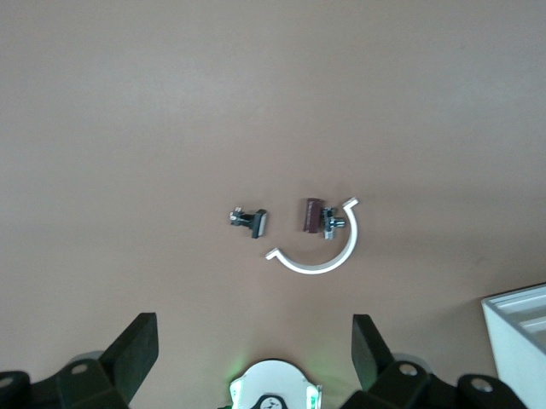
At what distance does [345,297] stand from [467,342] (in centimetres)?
26.8

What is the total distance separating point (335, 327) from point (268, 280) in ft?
0.56

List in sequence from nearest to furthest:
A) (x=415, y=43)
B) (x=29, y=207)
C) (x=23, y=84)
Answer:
(x=415, y=43) → (x=23, y=84) → (x=29, y=207)

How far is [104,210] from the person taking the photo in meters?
0.65

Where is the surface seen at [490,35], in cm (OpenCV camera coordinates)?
(35.2, -28.3, 53.6)

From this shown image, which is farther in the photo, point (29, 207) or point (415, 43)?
point (29, 207)

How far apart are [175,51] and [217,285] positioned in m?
0.45

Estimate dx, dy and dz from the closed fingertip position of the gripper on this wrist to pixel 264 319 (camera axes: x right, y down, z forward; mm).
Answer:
(-14, 167, 517)

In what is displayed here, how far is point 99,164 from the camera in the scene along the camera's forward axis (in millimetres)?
629

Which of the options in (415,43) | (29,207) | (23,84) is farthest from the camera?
(29,207)

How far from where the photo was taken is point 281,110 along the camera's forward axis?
0.58m

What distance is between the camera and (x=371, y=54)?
55.5 cm

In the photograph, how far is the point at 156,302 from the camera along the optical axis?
0.69 meters

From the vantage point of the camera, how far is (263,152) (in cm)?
60.4

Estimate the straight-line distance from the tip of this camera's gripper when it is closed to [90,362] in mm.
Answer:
77

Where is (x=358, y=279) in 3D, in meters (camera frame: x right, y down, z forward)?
(0.163, 0.139, 0.649)

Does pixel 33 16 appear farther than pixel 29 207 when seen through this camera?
No

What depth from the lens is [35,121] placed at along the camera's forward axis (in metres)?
0.62

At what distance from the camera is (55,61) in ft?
1.93

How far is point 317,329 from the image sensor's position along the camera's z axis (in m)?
0.68

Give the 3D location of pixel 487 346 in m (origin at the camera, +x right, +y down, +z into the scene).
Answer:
(0.430, 0.281, 0.664)

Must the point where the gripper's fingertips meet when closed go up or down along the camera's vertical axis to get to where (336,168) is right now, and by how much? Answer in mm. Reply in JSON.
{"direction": "up", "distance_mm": 135}

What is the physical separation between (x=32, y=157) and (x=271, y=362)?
0.63 meters

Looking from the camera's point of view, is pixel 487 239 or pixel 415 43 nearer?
pixel 415 43

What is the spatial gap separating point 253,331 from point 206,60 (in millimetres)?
535

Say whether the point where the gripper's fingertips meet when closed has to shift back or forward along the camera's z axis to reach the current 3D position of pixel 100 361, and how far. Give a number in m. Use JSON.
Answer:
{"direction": "back", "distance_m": 0.051}

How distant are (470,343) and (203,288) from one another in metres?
0.56
